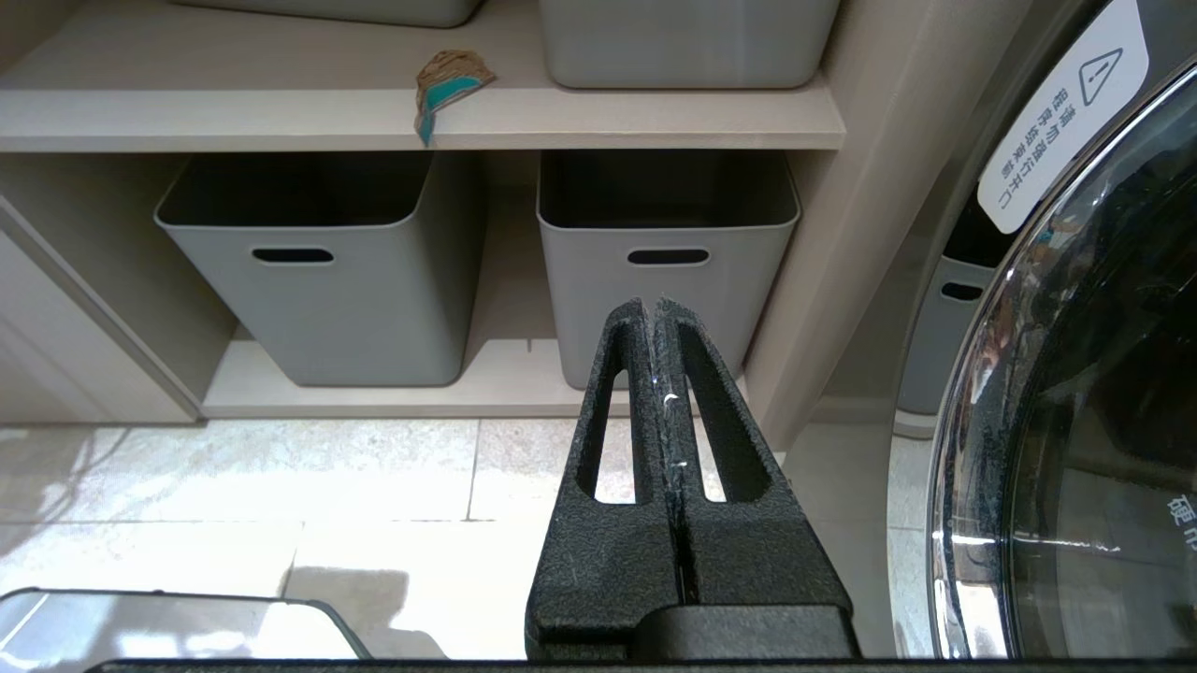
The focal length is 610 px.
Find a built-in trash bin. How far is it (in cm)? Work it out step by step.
Pixel: (692, 230)
Edge pixels: (547, 269), (776, 269)
Apparent size = 776 - 547 = 229 px
Physical size ≈ 23.5 cm
Distance = focal length · physical size / apparent size = 610 · 23.5 / 229 = 62.6 cm
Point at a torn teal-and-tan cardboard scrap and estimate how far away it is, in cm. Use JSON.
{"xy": [454, 73], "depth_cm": 49.6}
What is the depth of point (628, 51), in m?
0.486
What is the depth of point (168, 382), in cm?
73.8
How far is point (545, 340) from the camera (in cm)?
87.2
